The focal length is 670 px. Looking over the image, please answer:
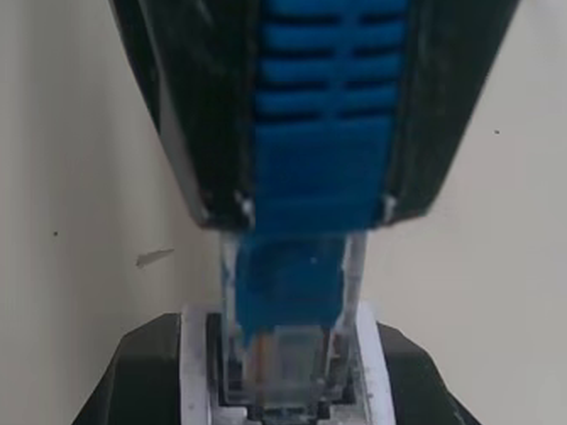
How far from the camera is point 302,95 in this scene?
0.177 feet

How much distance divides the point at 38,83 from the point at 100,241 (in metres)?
0.044

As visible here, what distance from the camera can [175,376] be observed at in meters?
0.069

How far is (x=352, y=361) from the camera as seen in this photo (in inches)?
2.77

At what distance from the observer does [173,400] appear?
0.215ft

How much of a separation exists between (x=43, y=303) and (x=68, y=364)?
1.3 centimetres

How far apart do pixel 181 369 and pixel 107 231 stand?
0.188 ft

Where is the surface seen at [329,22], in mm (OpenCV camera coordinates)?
(3, -14, 53)

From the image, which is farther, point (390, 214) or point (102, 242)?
point (102, 242)

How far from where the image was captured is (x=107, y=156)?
130 mm

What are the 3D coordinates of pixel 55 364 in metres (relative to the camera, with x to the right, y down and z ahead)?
(-0.036, 0.024, 0.101)

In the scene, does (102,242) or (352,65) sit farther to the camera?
(102,242)

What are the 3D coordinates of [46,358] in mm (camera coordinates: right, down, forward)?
(-38, 23, 102)

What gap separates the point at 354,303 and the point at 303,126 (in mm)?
17

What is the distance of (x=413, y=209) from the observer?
59 mm

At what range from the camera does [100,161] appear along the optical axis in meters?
0.129

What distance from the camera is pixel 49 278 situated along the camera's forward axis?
111 millimetres

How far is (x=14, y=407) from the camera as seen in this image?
0.096 meters

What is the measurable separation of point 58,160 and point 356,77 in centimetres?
8.9

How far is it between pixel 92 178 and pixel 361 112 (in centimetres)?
8.3
